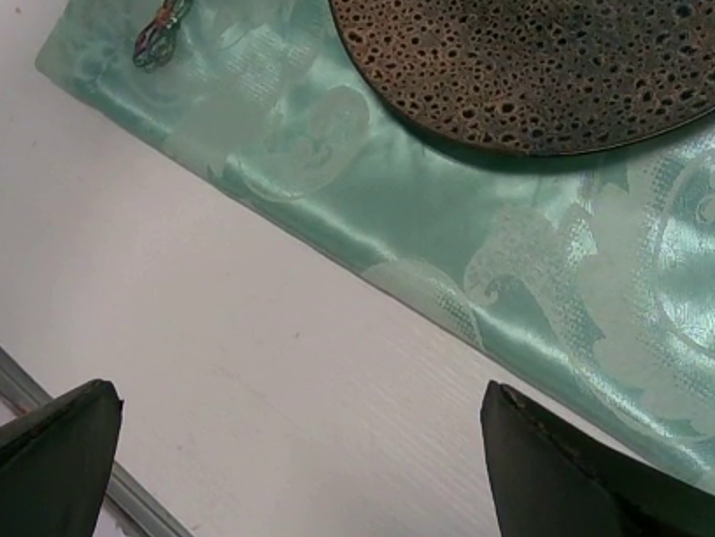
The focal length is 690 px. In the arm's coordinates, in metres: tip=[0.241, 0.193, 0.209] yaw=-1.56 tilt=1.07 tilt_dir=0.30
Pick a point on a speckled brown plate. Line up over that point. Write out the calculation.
Speckled brown plate: pixel (531, 21)
Going straight down, the gripper lands at: (501, 398)
Gap right in the image ≈ 0.019 m
Gap up in the image ≈ 0.175 m
Image right, in the arm's axes = (cos(yaw), sin(yaw)) = (cos(-1.56), sin(-1.56)) = (0.011, -1.000)
Image up, in the arm's axes = (-sin(yaw), cos(yaw)) = (1.000, 0.011)
Move = gap right × image right + gap up × image up = 0.019 × (0.011, -1.000) + 0.175 × (1.000, 0.011) = (0.175, -0.017) m
New position = tip + move = (0.241, 0.193) + (0.175, -0.017) = (0.416, 0.176) m
Distance to move = √(0.175² + (-0.017)²) = 0.176 m
Lined up already (within 0.02 m)? 0.176 ≥ 0.02, so no
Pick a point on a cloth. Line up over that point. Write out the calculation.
Cloth: pixel (684, 283)
Going straight down, the gripper lands at: (501, 398)
Gap right in the image ≈ 0.078 m
Gap up in the image ≈ 0.049 m
Image right, in the arm's axes = (cos(yaw), sin(yaw)) = (cos(-1.56), sin(-1.56)) = (0.011, -1.000)
Image up, in the arm's axes = (-sin(yaw), cos(yaw)) = (1.000, 0.011)
Move = gap right × image right + gap up × image up = 0.078 × (0.011, -1.000) + 0.049 × (1.000, 0.011) = (0.050, -0.077) m
New position = tip + move = (0.241, 0.193) + (0.050, -0.077) = (0.291, 0.116) m
Distance to move = √(0.050² + (-0.077)²) = 0.092 m
Lined up already (within 0.02 m)? 0.092 ≥ 0.02, so no
